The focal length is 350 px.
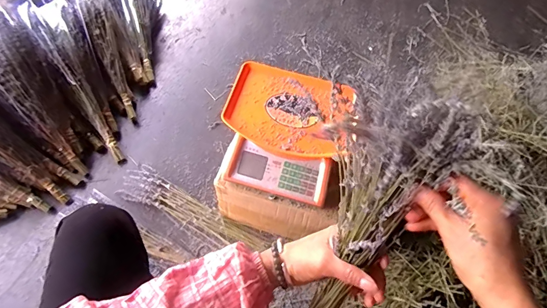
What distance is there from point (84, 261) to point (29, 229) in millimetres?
547

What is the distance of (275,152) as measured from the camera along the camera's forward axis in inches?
29.38

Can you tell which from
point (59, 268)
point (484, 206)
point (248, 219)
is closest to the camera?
point (484, 206)

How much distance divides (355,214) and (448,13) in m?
1.427

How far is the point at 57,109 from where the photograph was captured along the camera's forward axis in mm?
987

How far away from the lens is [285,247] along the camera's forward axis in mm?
435

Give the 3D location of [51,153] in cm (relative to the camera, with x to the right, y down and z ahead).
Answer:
(-60.2, -0.2, 97.7)

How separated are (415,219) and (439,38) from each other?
1248 mm

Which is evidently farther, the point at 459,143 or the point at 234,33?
the point at 234,33

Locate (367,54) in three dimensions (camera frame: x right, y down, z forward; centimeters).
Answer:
(35.7, -37.5, 130.9)

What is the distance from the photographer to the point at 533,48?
4.455 ft

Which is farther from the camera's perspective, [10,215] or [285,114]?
[10,215]

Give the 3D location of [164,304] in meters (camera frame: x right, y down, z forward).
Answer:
(-0.117, 0.161, 0.394)

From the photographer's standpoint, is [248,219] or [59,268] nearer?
[59,268]

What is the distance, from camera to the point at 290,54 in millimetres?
1268

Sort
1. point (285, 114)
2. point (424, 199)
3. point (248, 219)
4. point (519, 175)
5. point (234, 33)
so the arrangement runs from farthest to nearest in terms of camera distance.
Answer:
1. point (234, 33)
2. point (519, 175)
3. point (248, 219)
4. point (285, 114)
5. point (424, 199)

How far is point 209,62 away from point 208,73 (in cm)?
5.5

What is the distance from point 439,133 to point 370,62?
1061 mm

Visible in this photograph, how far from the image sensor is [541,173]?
105.7 cm

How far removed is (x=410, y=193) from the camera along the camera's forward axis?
1.087 feet

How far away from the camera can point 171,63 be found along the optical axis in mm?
1220

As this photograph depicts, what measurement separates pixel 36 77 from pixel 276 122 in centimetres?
66.4

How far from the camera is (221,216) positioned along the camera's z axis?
933mm
